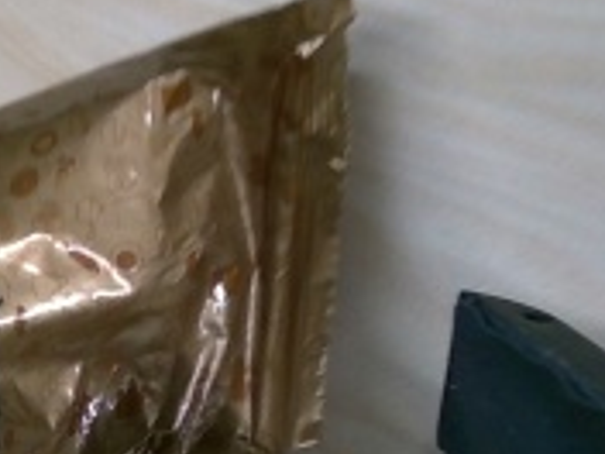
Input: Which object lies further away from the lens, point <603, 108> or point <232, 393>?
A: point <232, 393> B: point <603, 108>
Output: B: point <603, 108>
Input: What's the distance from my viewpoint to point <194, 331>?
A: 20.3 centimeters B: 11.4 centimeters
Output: B: 11.4 centimeters
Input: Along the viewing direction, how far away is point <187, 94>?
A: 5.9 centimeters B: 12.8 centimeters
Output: B: 12.8 centimeters
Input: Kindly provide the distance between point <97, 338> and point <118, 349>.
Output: 0.4 centimeters
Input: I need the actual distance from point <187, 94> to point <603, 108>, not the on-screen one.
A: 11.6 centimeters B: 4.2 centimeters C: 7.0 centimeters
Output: C: 7.0 centimeters
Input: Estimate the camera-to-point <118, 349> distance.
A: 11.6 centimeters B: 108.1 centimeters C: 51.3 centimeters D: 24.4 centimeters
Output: A: 11.6 centimeters
